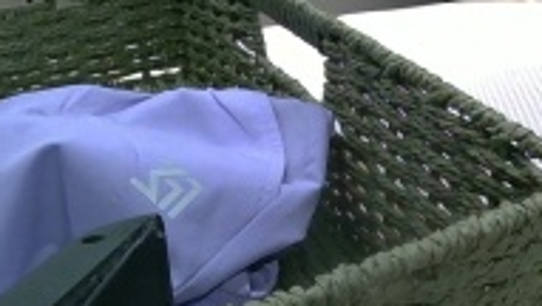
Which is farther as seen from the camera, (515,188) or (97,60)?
(97,60)

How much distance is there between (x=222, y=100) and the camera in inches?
11.87

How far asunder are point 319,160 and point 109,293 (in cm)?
17.7

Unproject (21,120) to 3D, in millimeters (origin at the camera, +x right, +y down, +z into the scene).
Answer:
(-88, -11, 244)

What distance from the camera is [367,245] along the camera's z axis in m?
0.28

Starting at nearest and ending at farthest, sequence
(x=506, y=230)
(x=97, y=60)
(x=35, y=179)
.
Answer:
1. (x=506, y=230)
2. (x=35, y=179)
3. (x=97, y=60)

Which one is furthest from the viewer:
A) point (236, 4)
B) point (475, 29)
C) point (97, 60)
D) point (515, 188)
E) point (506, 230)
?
point (475, 29)

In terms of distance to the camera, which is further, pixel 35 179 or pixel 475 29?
pixel 475 29

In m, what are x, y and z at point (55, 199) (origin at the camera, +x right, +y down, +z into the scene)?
(-0.073, 0.017, 0.230)

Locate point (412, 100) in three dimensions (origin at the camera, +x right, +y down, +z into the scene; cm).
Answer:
(5.1, -1.9, 21.7)

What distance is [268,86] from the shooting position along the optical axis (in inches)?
13.67

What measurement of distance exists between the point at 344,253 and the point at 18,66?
10.49 inches

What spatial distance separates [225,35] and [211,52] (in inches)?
1.46

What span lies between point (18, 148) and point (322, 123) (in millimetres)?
113

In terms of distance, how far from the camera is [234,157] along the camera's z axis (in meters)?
0.25

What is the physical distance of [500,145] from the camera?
0.18m

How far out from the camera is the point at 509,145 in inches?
6.86

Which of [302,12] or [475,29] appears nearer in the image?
[302,12]

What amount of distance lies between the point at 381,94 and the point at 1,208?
5.44 inches

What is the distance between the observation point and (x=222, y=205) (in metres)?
0.23

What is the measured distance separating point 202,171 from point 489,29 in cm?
41.3

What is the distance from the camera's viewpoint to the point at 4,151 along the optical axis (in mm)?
232

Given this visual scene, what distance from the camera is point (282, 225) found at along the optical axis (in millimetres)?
233
